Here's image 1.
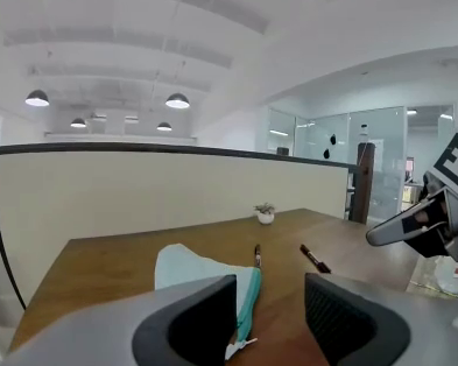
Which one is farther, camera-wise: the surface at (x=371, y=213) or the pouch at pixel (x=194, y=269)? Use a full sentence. Out of the surface at (x=371, y=213) and the pouch at pixel (x=194, y=269), the one further from the camera is the surface at (x=371, y=213).
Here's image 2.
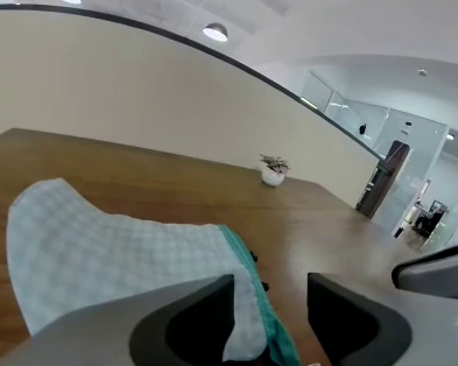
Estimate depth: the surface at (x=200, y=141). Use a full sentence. Looking through the camera, the surface at (x=200, y=141) is about 0.46 metres away.
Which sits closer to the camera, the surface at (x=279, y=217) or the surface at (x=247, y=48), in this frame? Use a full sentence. Measured from the camera, the closer of the surface at (x=279, y=217) and the surface at (x=247, y=48) is the surface at (x=279, y=217).
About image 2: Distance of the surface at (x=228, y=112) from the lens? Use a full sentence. Relative to the camera, the surface at (x=228, y=112) sits at a depth of 0.45 metres.
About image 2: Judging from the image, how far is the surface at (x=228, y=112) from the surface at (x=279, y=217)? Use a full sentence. From the surface at (x=228, y=112) to the surface at (x=279, y=217) it is 0.30 metres.
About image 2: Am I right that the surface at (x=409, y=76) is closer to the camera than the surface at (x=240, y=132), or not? No.
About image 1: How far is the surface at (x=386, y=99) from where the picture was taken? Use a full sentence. Looking through the camera, the surface at (x=386, y=99) is about 2.43 metres away.
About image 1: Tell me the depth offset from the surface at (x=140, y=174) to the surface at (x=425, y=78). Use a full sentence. Measured from the camera, the surface at (x=425, y=78) sits behind the surface at (x=140, y=174) by 1.10 metres.
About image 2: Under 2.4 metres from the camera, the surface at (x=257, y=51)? No.
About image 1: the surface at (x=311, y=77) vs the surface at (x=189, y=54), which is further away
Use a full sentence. Between the surface at (x=311, y=77) and the surface at (x=189, y=54), the greater distance from the camera belongs to the surface at (x=189, y=54).
